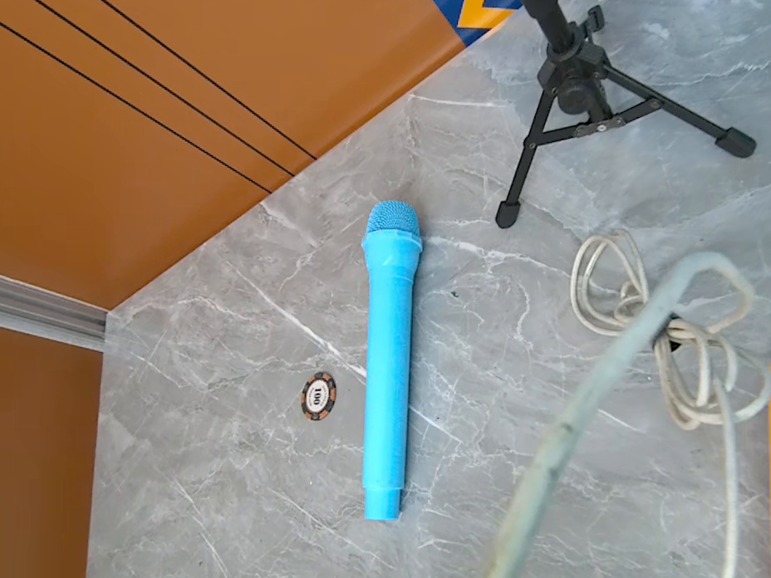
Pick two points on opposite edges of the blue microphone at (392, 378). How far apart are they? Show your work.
Real span ≈ 22.8 cm
Opposite edges: (392, 201), (392, 519)
Apparent span = 519 - 201 = 318 px
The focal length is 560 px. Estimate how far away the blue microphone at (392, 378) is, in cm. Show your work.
Distance = focal length × real span / apparent span = 560 × 22.8 / 318 = 40.2 cm
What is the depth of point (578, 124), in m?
0.427
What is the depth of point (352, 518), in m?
0.443
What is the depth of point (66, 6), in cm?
43.8
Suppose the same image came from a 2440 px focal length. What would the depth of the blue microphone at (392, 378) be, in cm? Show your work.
Distance = focal length × real span / apparent span = 2440 × 22.8 / 318 = 174.9 cm
